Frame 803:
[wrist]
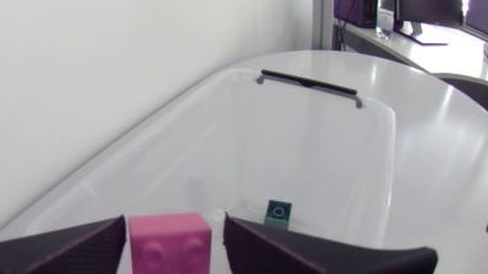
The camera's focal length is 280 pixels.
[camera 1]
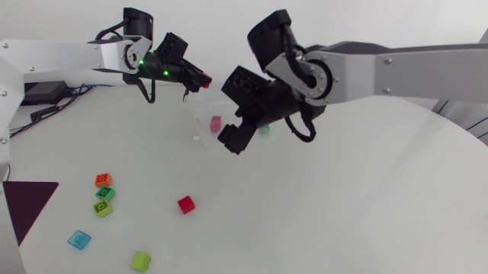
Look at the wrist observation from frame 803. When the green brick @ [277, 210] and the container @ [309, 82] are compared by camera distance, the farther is the green brick.
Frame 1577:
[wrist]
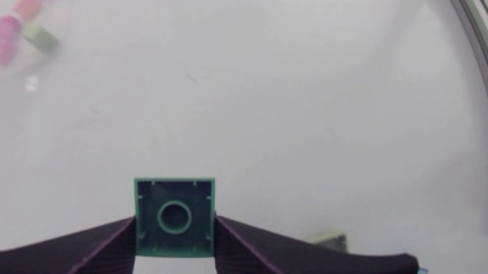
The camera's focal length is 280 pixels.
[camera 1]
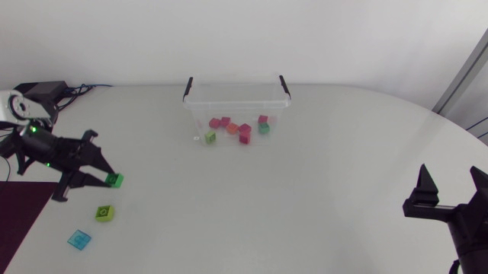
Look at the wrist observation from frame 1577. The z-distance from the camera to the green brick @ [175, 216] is 103 millimetres.
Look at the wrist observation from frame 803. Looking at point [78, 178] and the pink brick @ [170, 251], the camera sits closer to the pink brick @ [170, 251].
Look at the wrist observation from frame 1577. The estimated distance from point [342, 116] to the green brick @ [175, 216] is 162 millimetres.
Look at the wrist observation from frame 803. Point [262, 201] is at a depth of 379 millimetres.
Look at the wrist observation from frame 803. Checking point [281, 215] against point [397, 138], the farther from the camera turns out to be point [397, 138].
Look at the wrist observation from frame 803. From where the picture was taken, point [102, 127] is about 476 millimetres away.
